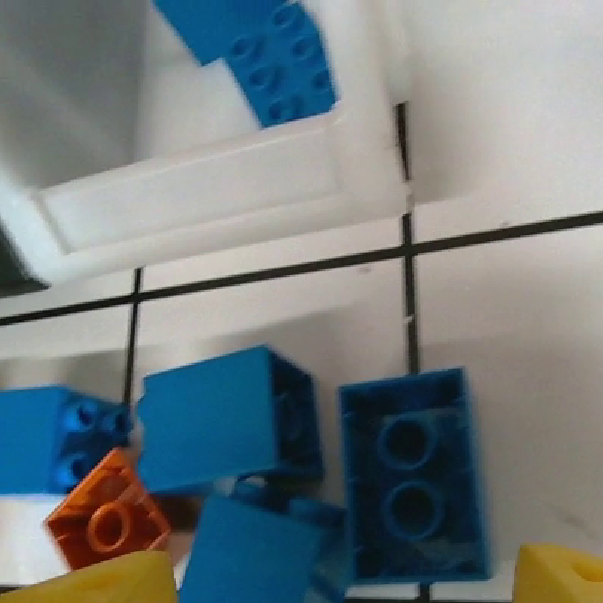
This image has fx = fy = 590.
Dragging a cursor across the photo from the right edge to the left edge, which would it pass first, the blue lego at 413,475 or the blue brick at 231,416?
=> The blue lego.
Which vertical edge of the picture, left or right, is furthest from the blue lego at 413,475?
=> Left.
